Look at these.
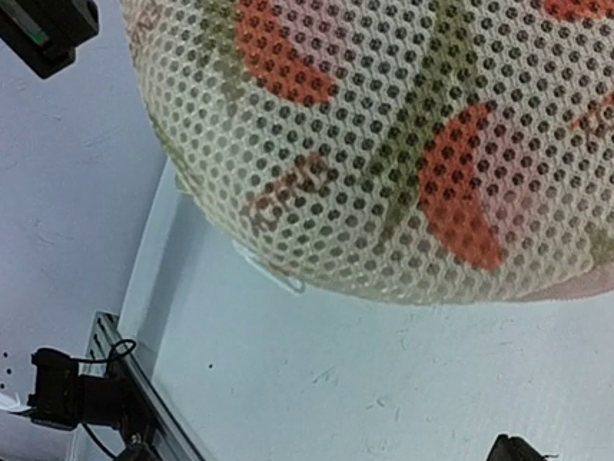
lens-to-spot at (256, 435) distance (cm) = 37.1
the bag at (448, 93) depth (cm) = 8.7
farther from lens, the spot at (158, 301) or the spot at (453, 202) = spot at (158, 301)
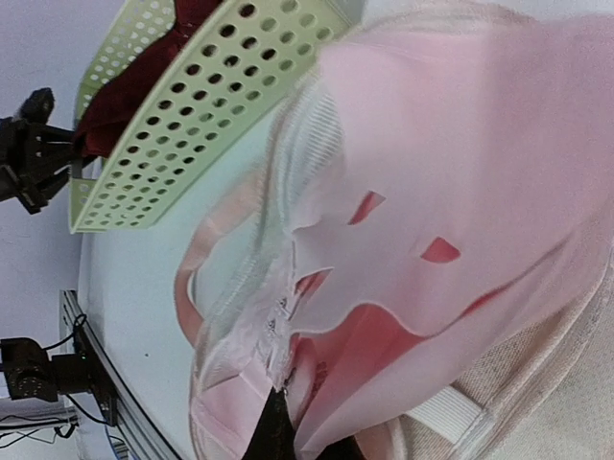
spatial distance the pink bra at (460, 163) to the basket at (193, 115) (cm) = 15.8
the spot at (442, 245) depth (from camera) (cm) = 10.8
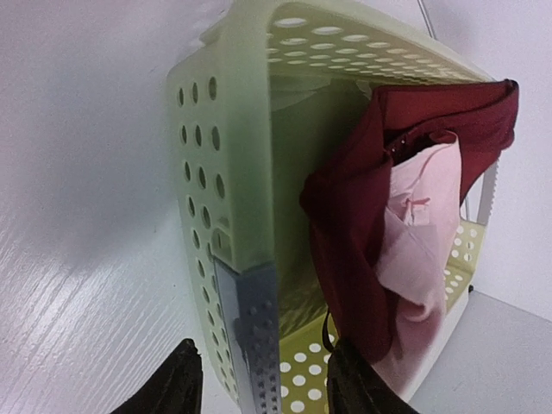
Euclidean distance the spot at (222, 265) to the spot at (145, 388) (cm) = 4.0
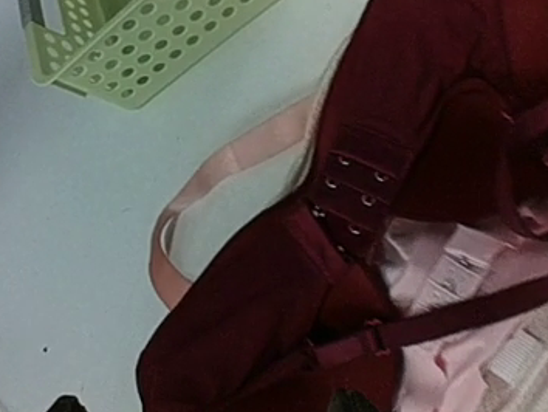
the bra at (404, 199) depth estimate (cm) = 21.9
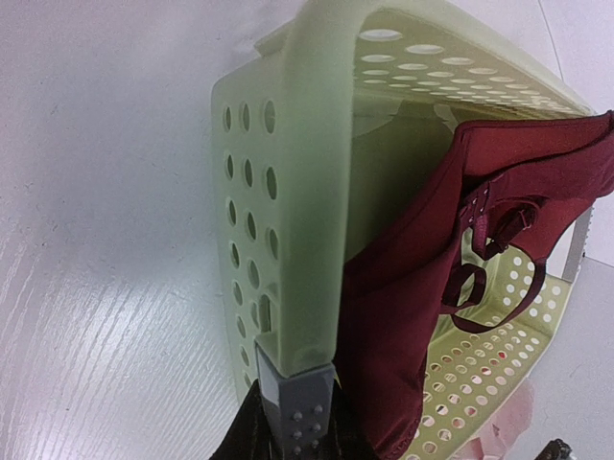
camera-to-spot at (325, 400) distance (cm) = 6.3
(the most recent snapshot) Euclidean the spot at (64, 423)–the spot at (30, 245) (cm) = 9.3
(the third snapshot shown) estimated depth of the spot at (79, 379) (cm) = 12.0
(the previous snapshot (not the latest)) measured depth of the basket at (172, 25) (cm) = 30.3
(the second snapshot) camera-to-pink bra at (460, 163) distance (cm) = 10.9
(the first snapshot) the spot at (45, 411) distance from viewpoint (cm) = 47.2
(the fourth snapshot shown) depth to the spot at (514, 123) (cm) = 20.2
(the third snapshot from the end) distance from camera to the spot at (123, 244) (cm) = 12.6
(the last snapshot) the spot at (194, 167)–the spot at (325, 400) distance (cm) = 9.4
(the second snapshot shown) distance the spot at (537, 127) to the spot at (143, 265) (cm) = 35.3
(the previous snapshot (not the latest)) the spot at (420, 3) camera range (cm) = 22.3
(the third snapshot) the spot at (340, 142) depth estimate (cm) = 19.4
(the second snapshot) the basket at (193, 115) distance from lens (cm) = 19.1
